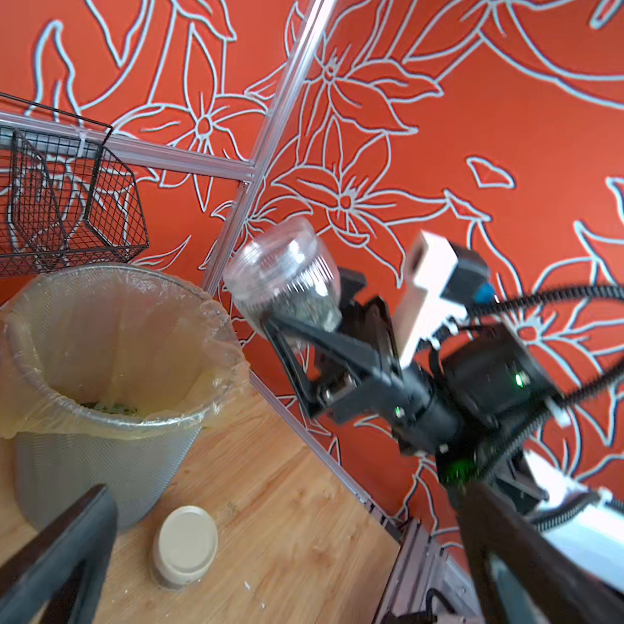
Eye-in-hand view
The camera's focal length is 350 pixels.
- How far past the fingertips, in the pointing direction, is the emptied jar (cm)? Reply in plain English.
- 15.4 centimetres in the pointing direction.
